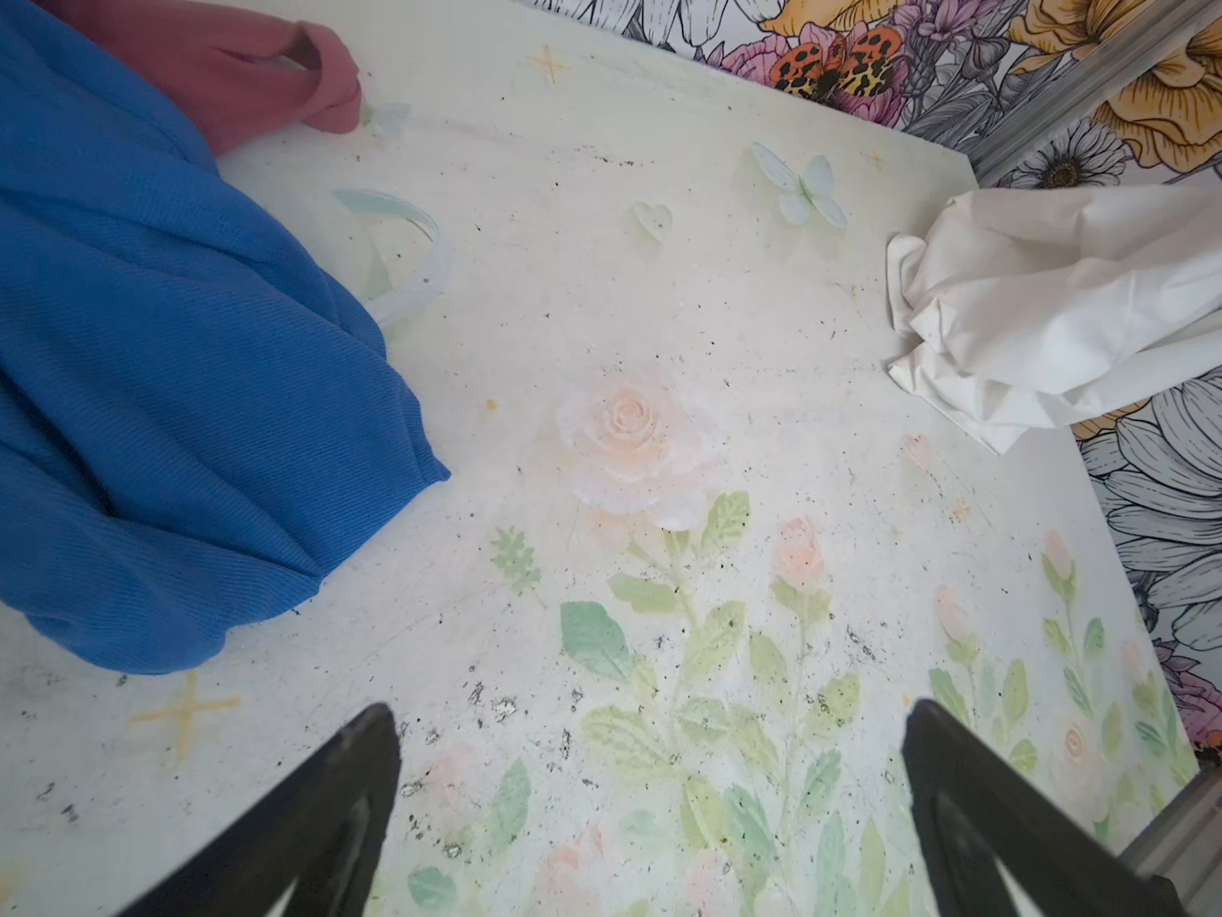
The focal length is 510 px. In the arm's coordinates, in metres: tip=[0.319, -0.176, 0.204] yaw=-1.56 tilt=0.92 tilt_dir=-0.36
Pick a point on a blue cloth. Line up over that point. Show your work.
Blue cloth: at (181, 428)
Spot straight below the gripper: (483, 690)
Error right in the picture ≈ -0.130 m
Error up in the picture ≈ 0.092 m
Picture right, in the arm's axes = (cos(yaw), sin(yaw)) = (cos(-1.56), sin(-1.56)) = (0.011, -1.000)
Picture up, in the arm's axes = (-sin(yaw), cos(yaw)) = (1.000, 0.011)
Move = error right × picture right + error up × picture up = -0.130 × (0.011, -1.000) + 0.092 × (1.000, 0.011) = (0.091, 0.131) m
Target = tip + move = (0.319, -0.176) + (0.091, 0.131) = (0.410, -0.045) m
Length of the move = √(0.091² + 0.131²) = 0.160 m
Lined up already (within 0.02 m)? 0.160 ≥ 0.02, so no
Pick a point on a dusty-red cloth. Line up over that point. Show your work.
Dusty-red cloth: at (253, 71)
Spot straight below the gripper: (483, 690)
Error right in the picture ≈ -0.149 m
Error up in the picture ≈ 0.276 m
Picture right, in the arm's axes = (cos(yaw), sin(yaw)) = (cos(-1.56), sin(-1.56)) = (0.011, -1.000)
Picture up, in the arm's axes = (-sin(yaw), cos(yaw)) = (1.000, 0.011)
Move = error right × picture right + error up × picture up = -0.149 × (0.011, -1.000) + 0.276 × (1.000, 0.011) = (0.274, 0.152) m
Target = tip + move = (0.319, -0.176) + (0.274, 0.152) = (0.593, -0.024) m
Length of the move = √(0.274² + 0.152²) = 0.313 m
Lined up already (within 0.02 m)? 0.313 ≥ 0.02, so no
